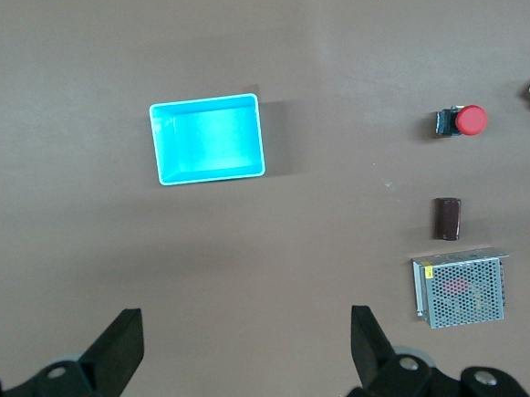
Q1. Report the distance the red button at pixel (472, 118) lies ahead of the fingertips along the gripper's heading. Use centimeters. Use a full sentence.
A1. Moving straight along its axis, the tool tip reaches the level of the red button at pixel (472, 118) after 29.5 centimeters.

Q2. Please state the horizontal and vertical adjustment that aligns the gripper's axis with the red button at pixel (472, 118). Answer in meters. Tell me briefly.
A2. You'd move 0.266 meters to the right and 0.118 meters up.

